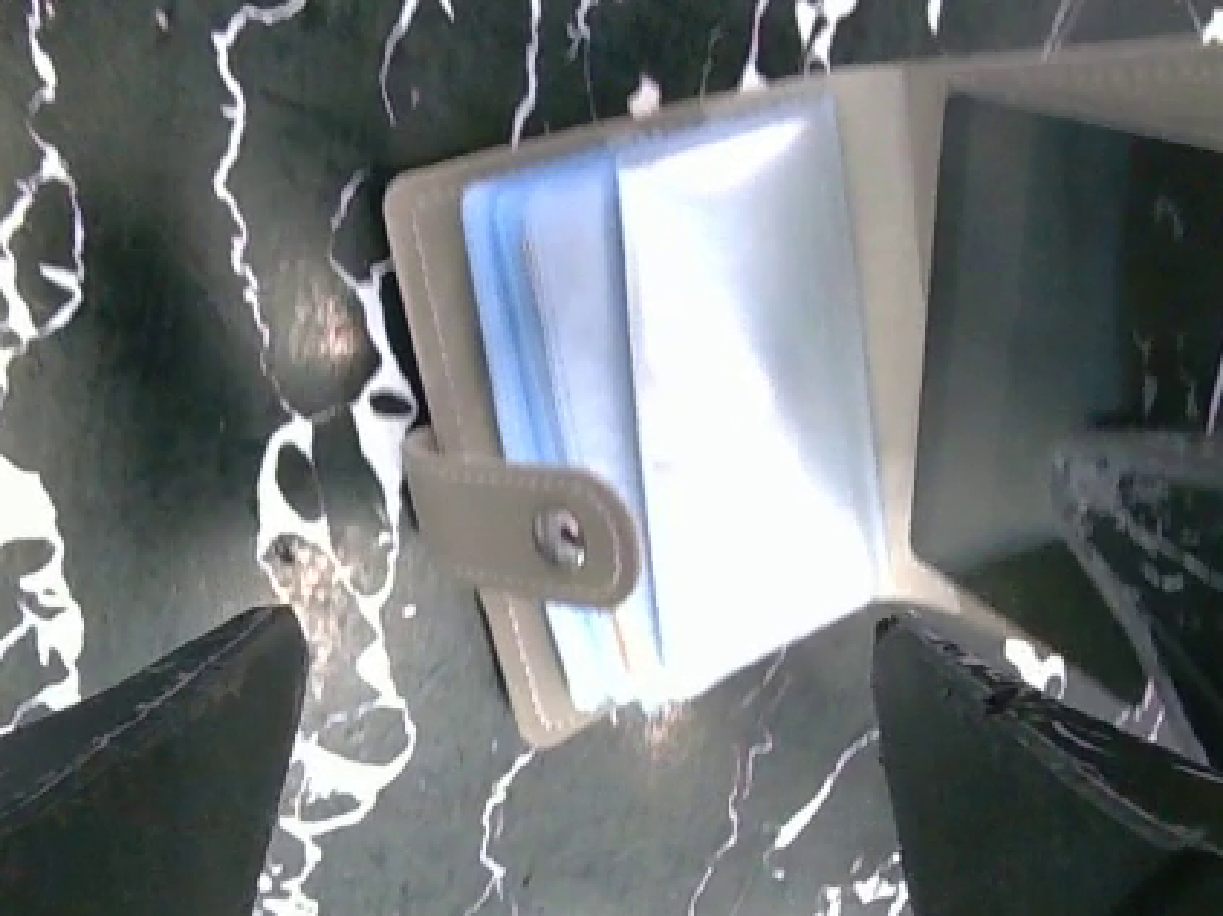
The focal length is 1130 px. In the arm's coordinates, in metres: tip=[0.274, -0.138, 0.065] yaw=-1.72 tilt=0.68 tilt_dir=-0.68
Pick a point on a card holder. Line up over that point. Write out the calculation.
Card holder: pixel (677, 394)
Going straight down, the gripper lands at: (538, 592)
Offset right in the picture ≈ 0.033 m
Offset up in the picture ≈ 0.022 m
Picture right, in the arm's axes = (cos(yaw), sin(yaw)) = (cos(-1.72), sin(-1.72)) = (-0.149, -0.989)
Picture up, in the arm's axes = (-sin(yaw), cos(yaw)) = (0.989, -0.149)
Move = offset right * picture right + offset up * picture up = 0.033 * (-0.149, -0.989) + 0.022 * (0.989, -0.149) = (0.017, -0.036) m
Goal = tip + move = (0.274, -0.138) + (0.017, -0.036) = (0.291, -0.174) m
Distance to move = sqrt(0.017^2 + (-0.036)^2) = 0.040 m
Already lined up (within 0.02 m)? 0.040 >= 0.02, so no
